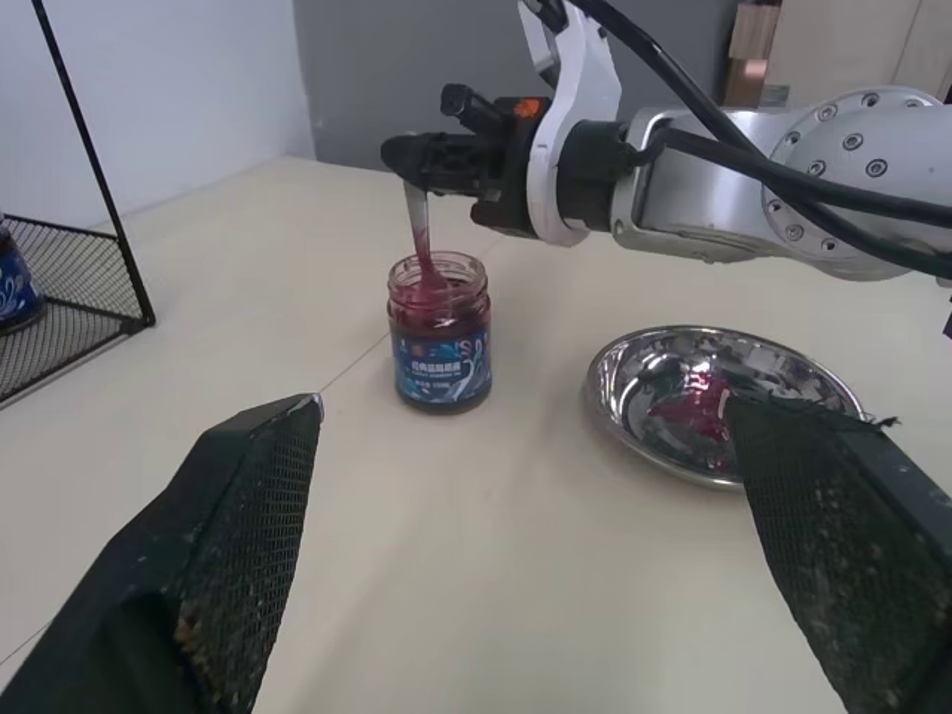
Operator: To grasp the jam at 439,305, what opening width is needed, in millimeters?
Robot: approximately 53 mm
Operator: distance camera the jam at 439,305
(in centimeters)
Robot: approximately 29.9 cm
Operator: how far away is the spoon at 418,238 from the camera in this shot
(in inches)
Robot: approximately 13.1 in
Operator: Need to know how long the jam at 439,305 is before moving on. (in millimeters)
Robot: approximately 89 mm
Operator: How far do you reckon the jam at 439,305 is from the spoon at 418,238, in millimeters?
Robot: approximately 55 mm
